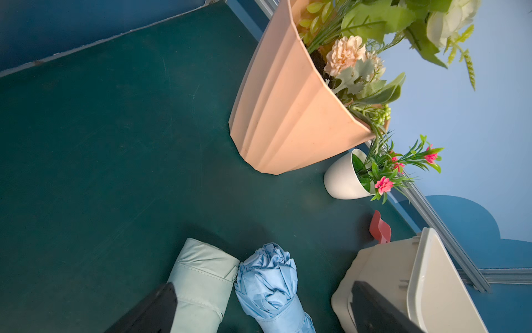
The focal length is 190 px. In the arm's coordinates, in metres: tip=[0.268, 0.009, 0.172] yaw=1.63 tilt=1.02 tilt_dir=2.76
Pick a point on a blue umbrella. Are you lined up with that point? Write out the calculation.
Blue umbrella: at (266, 278)
Going straight down, the gripper lands at: (190, 274)
Error right in the image ≈ 0.077 m
Error up in the image ≈ -0.005 m
Image right, in the arm's axes = (cos(yaw), sin(yaw)) = (cos(1.63), sin(1.63)) = (-0.059, 0.998)
Image up, in the arm's axes = (-sin(yaw), cos(yaw)) = (-0.998, -0.059)
Move = error right × image right + error up × image up = 0.077 × (-0.059, 0.998) + (-0.005) × (-0.998, -0.059) = (0.000, 0.077) m
New position = tip + move = (0.268, 0.009) + (0.000, 0.077) = (0.268, 0.086) m
Distance to move = √(0.000² + 0.077²) = 0.077 m
Lined up (within 0.02 m)? 0.077 ≥ 0.02, so no
